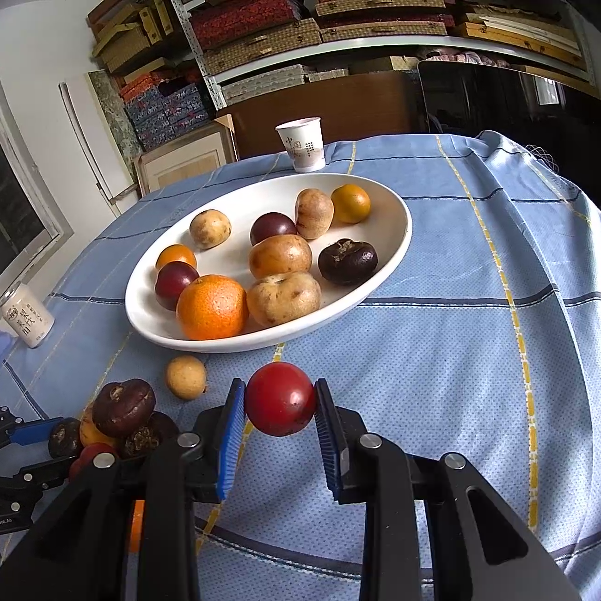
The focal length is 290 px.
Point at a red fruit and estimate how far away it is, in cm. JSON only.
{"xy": [279, 393], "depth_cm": 11.0}
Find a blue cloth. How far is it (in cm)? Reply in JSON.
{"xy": [511, 309], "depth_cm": 14.7}
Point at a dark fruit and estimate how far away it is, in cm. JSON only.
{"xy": [123, 405], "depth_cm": 13.5}
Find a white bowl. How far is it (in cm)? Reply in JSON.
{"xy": [388, 228], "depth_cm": 21.5}
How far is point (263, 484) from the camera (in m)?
0.13
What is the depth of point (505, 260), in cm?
17.6
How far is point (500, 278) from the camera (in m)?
0.17
